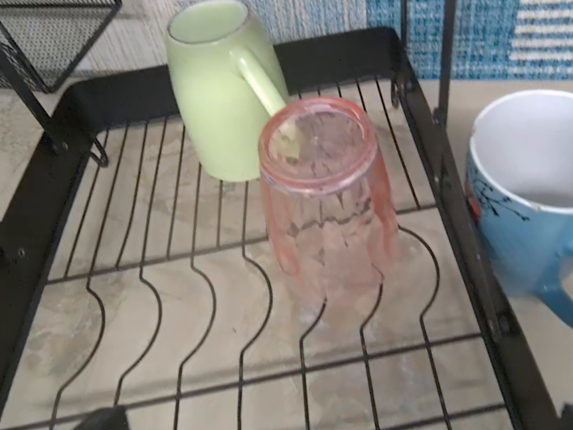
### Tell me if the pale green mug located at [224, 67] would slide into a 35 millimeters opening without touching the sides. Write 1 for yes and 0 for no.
0

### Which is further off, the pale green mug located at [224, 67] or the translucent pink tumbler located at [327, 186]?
pale green mug

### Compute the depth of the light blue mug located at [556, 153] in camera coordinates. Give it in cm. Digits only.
26.4

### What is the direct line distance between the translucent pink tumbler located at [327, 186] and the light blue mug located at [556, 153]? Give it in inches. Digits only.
5.6

